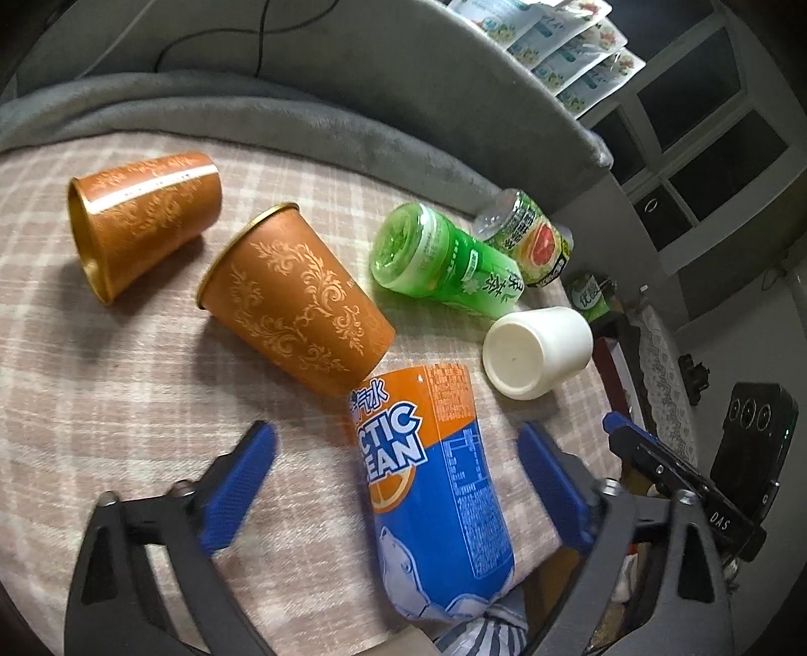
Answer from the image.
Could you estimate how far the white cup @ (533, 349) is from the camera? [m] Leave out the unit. 0.212
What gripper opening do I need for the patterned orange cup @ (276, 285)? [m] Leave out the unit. 0.056
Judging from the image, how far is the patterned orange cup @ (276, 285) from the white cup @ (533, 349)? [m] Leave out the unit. 0.178
